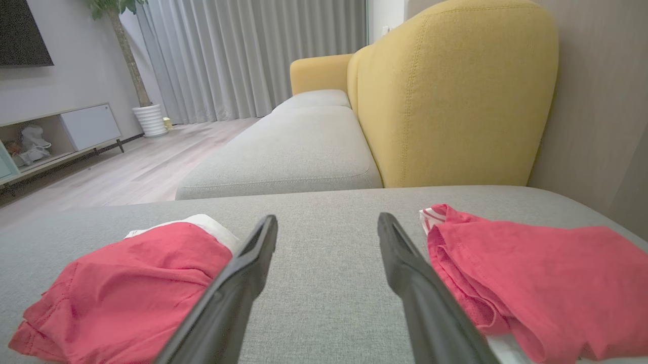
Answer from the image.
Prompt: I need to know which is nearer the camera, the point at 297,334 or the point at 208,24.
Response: The point at 297,334

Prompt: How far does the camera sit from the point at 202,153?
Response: 219.7 cm

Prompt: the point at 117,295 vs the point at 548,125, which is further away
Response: The point at 548,125

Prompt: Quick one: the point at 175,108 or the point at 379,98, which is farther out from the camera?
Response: The point at 175,108

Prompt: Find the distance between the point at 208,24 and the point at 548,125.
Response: 398.3 cm

